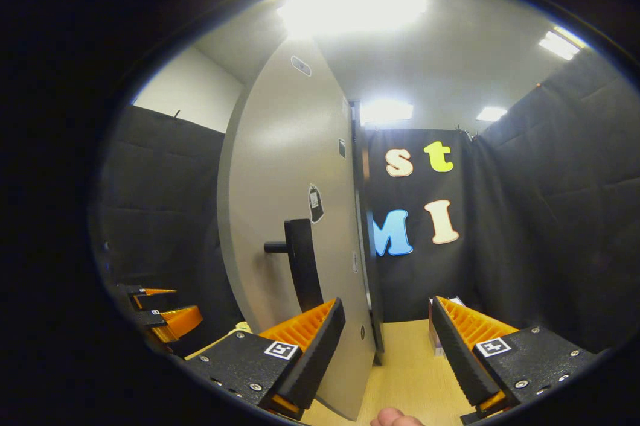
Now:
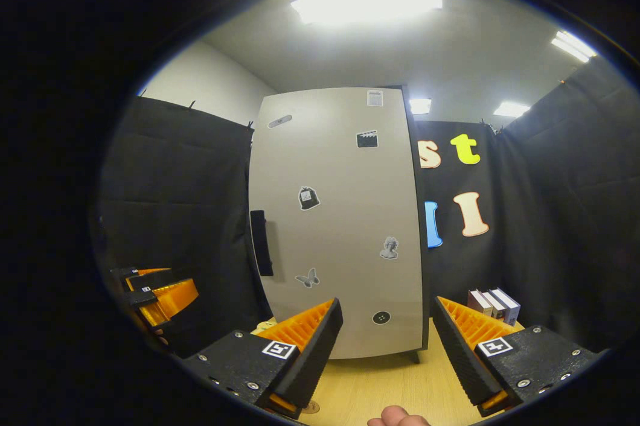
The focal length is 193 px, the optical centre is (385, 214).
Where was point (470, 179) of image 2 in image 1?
[442, 187]
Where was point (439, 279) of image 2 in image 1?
[408, 286]
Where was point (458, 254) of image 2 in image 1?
[428, 261]
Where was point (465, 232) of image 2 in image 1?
[435, 239]
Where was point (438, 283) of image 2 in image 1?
[407, 290]
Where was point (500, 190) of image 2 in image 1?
[472, 198]
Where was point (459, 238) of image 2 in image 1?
[429, 246]
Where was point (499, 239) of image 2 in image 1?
[470, 247]
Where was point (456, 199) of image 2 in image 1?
[426, 207]
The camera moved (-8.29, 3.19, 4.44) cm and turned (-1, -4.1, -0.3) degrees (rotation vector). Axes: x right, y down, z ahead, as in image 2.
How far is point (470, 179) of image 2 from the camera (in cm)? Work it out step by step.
Match in image 1: (442, 187)
Lens distortion: too large to triangulate
Estimated depth ≈ 105.1 cm
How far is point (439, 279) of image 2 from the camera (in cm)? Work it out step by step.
Match in image 1: (408, 286)
Lens distortion: too large to triangulate
Estimated depth ≈ 85.6 cm
